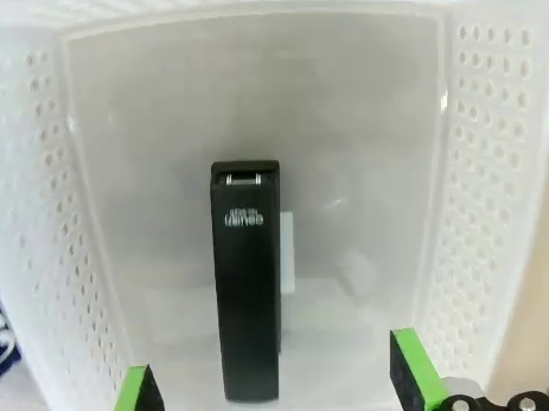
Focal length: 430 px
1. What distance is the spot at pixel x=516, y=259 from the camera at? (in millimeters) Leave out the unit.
156
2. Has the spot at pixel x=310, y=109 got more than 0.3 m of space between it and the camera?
no
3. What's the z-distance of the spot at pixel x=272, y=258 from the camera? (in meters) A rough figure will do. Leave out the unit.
0.18
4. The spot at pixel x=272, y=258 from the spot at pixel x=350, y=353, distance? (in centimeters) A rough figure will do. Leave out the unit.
12
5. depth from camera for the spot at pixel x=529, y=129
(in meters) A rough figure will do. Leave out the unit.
0.14
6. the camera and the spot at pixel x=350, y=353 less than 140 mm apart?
no
